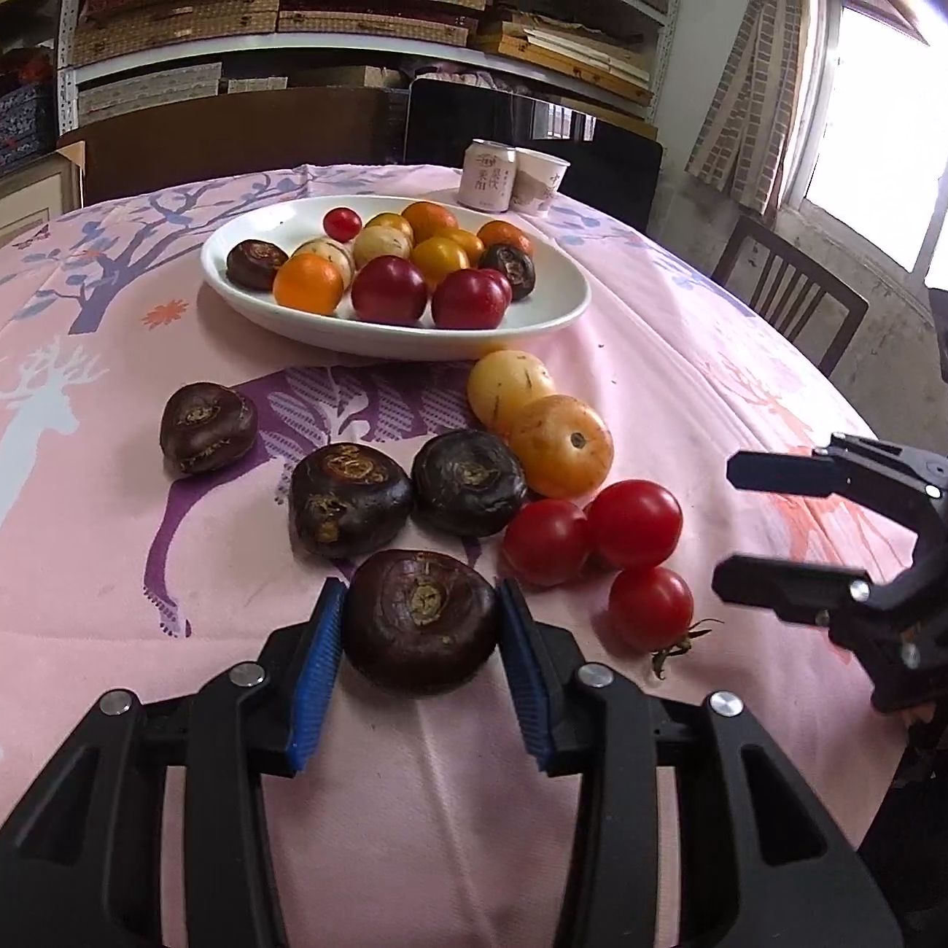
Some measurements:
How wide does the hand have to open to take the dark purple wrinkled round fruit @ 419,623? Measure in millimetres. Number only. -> 39
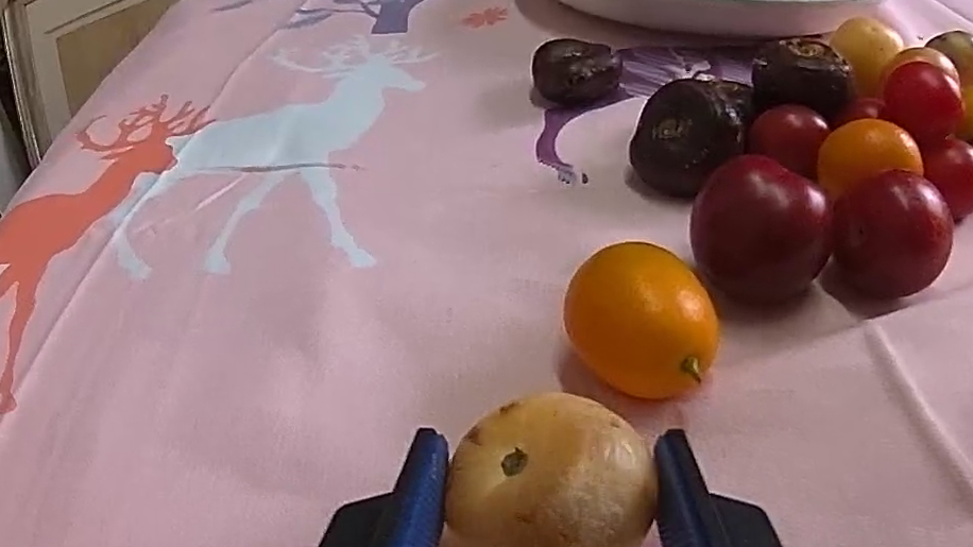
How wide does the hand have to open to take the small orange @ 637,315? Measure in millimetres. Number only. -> 38
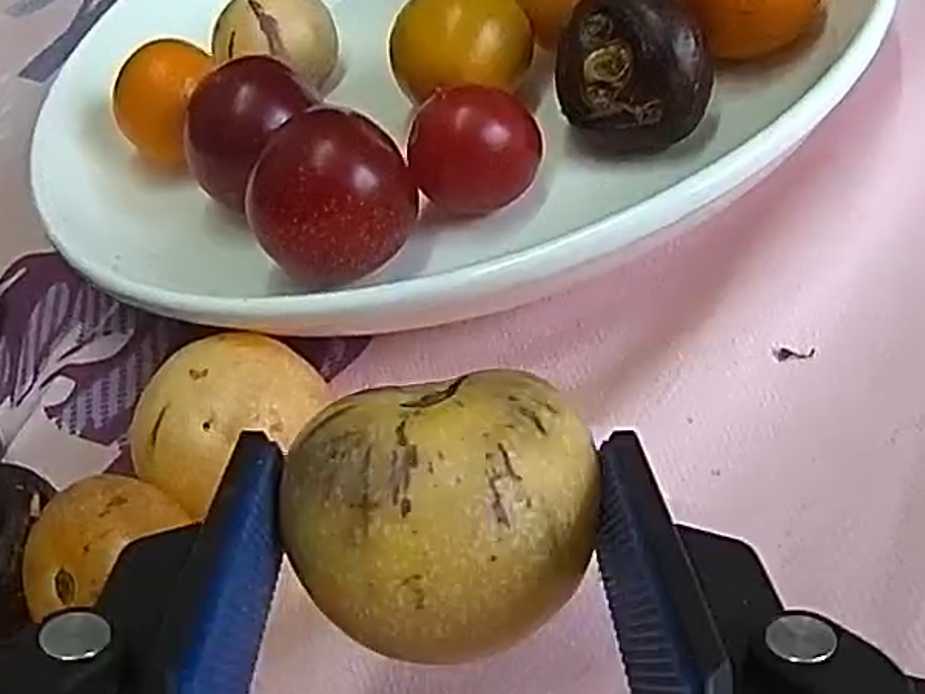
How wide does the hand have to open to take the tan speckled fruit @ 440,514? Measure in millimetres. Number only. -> 38
